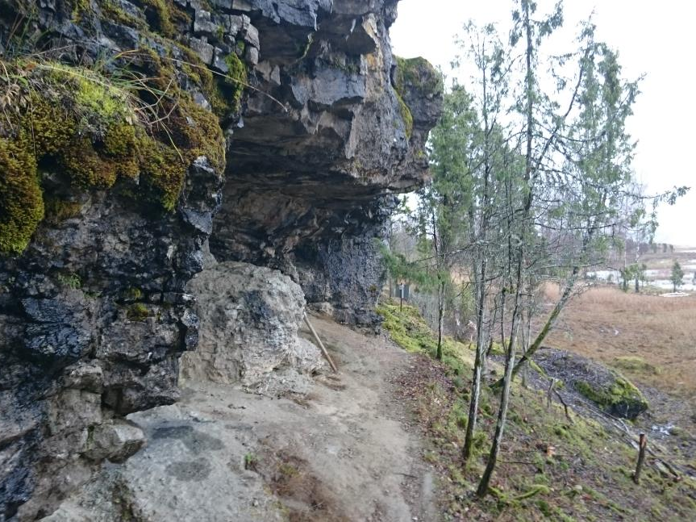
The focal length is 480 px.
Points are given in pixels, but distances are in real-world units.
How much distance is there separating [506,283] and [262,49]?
6.39 m

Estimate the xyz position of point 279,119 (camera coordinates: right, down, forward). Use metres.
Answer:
(-1.36, -2.82, 9.55)

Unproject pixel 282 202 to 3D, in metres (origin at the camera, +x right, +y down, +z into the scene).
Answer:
(-1.91, -1.70, 14.07)

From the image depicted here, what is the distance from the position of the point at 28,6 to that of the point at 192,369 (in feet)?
23.9

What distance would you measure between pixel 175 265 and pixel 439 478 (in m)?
6.43

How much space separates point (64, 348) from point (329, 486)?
16.3 feet

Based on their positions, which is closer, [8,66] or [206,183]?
[8,66]

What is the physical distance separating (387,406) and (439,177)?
292 inches

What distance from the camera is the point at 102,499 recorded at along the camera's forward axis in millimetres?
5947

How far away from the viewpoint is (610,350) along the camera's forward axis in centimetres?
2722

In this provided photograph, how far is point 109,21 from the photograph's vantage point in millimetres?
5790

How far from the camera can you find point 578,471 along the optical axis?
1199cm

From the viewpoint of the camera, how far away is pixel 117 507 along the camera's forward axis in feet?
19.6

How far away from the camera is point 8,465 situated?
4784 mm

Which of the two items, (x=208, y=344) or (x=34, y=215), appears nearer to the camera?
(x=34, y=215)

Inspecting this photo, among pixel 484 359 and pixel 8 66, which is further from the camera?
pixel 484 359

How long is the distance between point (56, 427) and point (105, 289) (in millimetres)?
1600

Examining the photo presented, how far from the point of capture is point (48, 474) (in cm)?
537

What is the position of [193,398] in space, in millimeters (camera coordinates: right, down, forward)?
(-3023, 2697, 9467)

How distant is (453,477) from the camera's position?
9.37 meters

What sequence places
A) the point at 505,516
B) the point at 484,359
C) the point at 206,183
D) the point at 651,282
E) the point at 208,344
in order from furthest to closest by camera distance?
the point at 651,282, the point at 484,359, the point at 208,344, the point at 505,516, the point at 206,183

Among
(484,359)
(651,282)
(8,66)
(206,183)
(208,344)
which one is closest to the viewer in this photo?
(8,66)

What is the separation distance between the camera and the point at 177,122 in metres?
5.93
